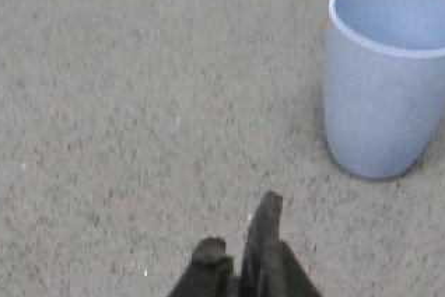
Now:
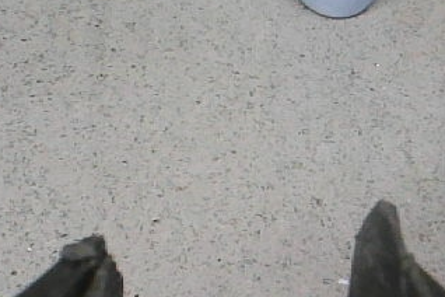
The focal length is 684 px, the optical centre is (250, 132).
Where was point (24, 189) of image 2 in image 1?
out of view
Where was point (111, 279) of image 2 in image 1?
on the gripper
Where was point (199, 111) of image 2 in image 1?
out of view
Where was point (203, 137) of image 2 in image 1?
out of view
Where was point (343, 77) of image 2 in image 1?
out of view
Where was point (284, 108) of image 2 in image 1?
out of view
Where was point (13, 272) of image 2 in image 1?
out of view
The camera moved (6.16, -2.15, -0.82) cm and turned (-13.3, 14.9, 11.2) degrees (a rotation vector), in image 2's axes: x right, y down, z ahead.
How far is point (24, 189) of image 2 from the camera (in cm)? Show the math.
Same point in image 1: out of view, so can't triangulate
Depth ≈ 36.3 cm
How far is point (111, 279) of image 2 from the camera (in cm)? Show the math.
Same point in image 1: it moves with the camera, so can't triangulate
Depth ≈ 10.8 cm
